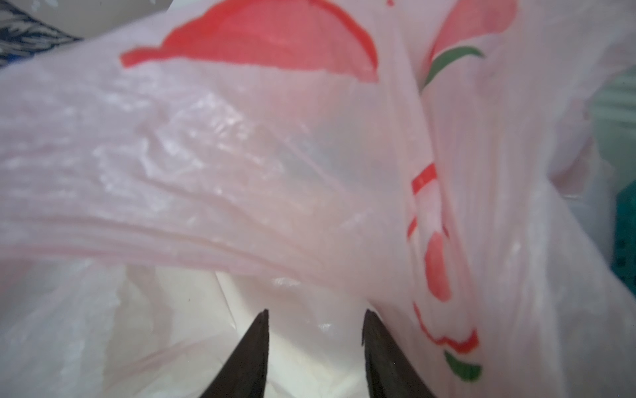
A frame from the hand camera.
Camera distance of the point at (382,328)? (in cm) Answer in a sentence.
It's roughly 8.2 centimetres from the lens.
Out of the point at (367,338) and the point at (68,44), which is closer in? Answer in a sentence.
The nearer one is the point at (367,338).
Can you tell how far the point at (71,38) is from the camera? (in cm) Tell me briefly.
Roughly 32.8 centimetres from the viewpoint.
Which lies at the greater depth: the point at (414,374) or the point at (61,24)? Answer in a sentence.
I'd go with the point at (61,24).
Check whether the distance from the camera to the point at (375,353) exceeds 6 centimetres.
Yes.
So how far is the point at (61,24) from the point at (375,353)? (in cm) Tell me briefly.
About 52.8 centimetres, straight-line.
